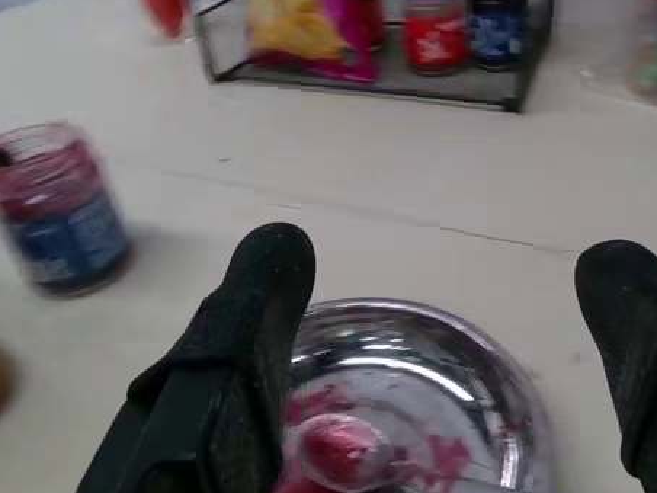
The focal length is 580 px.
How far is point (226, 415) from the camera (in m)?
0.063
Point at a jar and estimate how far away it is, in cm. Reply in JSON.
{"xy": [39, 182], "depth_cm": 27.3}
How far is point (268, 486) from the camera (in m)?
0.077
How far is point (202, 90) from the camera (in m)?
0.532
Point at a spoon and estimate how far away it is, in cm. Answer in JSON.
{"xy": [346, 455], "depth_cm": 21.8}
